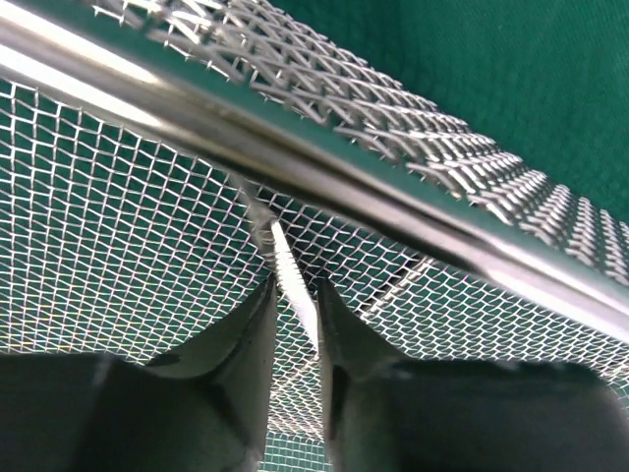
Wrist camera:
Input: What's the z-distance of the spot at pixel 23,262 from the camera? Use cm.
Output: ~14.7 cm
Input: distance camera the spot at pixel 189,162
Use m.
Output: ~0.117 m
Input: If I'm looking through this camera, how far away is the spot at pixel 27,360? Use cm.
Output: ~3.3 cm
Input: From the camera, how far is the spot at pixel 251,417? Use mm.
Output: ~76 mm
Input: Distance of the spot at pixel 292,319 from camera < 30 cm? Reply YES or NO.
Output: YES
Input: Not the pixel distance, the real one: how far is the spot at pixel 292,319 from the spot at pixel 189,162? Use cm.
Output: ~8.6 cm
